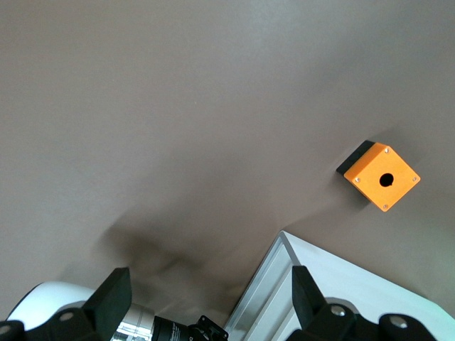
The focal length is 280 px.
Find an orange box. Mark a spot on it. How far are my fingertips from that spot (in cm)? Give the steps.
Where the fingertips would meet: pixel (211, 271), depth ≈ 16.4 cm
Orange box: pixel (379, 176), depth ≈ 40.1 cm
Ahead = object depth - fingertip depth = 40.1 - 16.4 = 23.7 cm
Right of the fingertips ≈ 23.2 cm
Down from the fingertips ≈ -5.2 cm
Straight-line distance = √(ahead² + right² + down²) = √(23.7² + 23.2² + (-5.2)²) = 33.6 cm
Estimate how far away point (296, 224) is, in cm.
48.6
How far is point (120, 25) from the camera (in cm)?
39.8
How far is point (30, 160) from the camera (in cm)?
44.7
